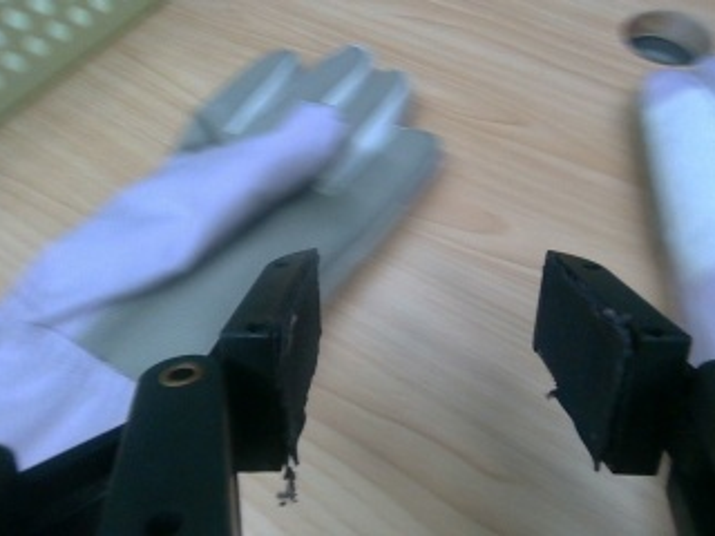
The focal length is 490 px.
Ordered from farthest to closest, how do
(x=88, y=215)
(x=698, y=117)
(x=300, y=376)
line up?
(x=88, y=215) > (x=698, y=117) > (x=300, y=376)

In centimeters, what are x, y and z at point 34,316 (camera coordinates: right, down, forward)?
(-11.5, 1.7, 17.8)

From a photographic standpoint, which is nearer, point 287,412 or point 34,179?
point 287,412

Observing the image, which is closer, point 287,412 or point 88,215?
point 287,412

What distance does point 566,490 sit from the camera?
0.161 meters

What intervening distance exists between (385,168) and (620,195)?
0.109m

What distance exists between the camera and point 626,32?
0.892ft

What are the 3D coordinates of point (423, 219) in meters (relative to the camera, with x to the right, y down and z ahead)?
(0.030, -0.022, 0.219)

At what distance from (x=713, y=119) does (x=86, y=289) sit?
9.96 inches

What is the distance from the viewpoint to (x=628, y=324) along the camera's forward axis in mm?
70

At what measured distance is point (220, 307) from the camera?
6.87 inches

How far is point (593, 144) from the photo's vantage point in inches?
9.14

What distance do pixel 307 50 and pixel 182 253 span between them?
16.6 centimetres

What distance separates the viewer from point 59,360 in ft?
0.556

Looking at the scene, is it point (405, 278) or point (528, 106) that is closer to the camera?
point (405, 278)

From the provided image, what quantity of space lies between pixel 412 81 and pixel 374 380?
16.8 cm

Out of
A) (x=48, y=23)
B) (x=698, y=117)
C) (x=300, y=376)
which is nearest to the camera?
(x=300, y=376)

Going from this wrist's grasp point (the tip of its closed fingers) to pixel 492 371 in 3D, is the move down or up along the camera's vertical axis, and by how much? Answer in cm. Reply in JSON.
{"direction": "down", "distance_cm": 3.3}

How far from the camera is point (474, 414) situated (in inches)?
6.92

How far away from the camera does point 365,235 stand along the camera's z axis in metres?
0.197

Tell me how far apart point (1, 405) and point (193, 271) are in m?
0.073

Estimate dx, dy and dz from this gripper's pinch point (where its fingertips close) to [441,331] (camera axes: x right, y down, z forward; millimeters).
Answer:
(19, 19, 81)

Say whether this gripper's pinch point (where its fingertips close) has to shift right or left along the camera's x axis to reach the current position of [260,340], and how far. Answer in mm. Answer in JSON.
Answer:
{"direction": "left", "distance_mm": 28}

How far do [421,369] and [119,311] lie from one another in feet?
0.368

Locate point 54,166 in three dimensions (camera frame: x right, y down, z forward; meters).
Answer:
(-0.155, -0.052, 0.256)

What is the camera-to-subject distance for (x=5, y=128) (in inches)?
10.75

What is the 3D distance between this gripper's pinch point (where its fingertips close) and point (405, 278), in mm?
94
